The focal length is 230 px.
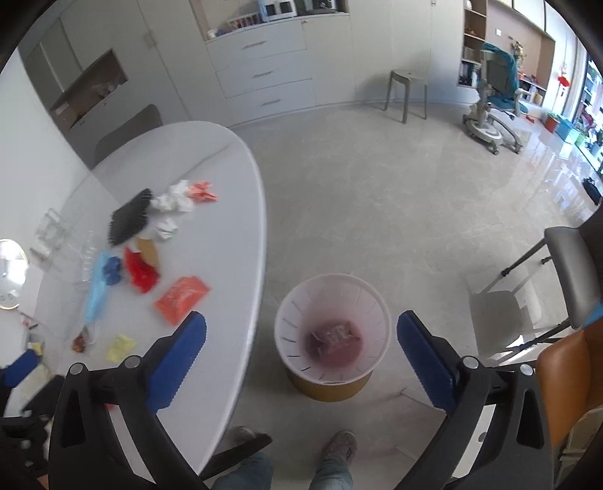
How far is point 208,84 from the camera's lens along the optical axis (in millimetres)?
1553

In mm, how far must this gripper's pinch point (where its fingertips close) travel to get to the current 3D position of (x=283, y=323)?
422

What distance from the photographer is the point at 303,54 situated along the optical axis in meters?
1.44

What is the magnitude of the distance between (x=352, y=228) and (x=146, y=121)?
113.7cm

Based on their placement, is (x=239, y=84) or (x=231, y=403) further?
(x=239, y=84)

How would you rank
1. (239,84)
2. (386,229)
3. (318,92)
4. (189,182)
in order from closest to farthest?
(189,182) < (386,229) < (239,84) < (318,92)

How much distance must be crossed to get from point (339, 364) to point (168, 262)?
0.53 metres

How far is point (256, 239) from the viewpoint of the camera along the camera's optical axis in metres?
0.34

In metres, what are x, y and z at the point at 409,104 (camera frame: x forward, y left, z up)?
(1.822, -1.087, 1.441)

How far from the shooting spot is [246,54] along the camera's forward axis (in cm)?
137.5

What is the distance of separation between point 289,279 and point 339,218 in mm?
436

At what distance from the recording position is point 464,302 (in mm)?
906

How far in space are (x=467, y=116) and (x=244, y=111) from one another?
2.11 m

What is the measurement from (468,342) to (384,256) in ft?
2.02

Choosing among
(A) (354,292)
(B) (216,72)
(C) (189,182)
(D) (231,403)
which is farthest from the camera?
(B) (216,72)

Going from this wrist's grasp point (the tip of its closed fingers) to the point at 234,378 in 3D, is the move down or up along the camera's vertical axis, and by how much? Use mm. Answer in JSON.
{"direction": "down", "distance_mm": 122}

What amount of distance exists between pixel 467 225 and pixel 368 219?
2.049 ft

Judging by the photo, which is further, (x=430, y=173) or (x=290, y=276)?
(x=430, y=173)

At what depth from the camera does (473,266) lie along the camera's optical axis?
3.218ft

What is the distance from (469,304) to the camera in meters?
0.89

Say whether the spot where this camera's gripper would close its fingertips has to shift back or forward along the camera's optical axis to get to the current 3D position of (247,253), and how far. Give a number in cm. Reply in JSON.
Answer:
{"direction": "forward", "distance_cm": 20.1}

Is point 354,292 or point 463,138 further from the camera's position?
point 463,138

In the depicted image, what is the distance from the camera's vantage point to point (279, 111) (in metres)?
1.91

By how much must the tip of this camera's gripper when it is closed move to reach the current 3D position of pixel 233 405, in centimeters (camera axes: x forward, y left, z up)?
(10.0, 8.4, -15.5)

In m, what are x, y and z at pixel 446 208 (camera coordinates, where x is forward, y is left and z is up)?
(1.184, -0.870, 0.239)

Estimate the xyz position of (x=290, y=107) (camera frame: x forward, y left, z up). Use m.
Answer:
(1.894, 0.094, 1.325)

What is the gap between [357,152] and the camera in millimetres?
1529
